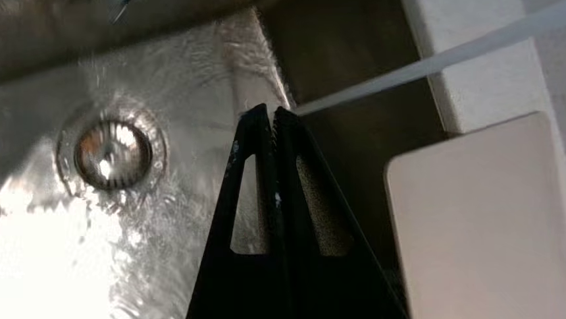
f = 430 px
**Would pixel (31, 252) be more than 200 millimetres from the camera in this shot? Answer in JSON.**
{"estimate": true}

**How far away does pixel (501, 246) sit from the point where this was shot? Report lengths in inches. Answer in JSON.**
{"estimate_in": 17.3}

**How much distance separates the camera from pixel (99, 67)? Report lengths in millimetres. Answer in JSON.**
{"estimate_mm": 449}

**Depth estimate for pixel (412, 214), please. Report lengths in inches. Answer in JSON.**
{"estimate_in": 15.1}

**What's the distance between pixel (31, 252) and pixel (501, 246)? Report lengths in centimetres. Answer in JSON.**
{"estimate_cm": 46.6}

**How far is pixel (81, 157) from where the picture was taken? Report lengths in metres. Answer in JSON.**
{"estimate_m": 0.447}

